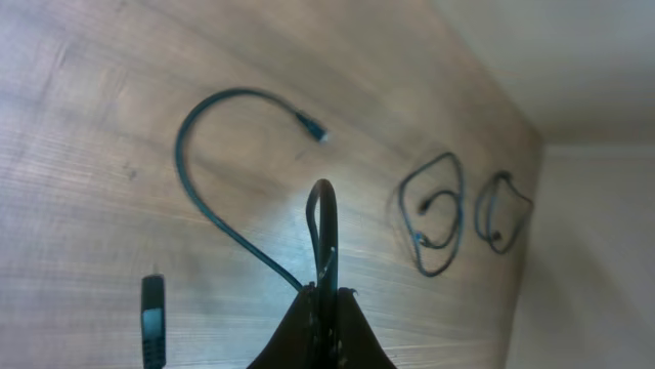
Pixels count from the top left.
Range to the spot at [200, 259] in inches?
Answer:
Roughly 12 inches from the viewpoint.
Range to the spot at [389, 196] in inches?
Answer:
Roughly 18 inches from the viewpoint.
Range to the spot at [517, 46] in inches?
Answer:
Roughly 21 inches from the viewpoint.
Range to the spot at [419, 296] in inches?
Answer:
Roughly 21 inches from the viewpoint.
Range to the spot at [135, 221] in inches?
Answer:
Roughly 10 inches from the viewpoint.
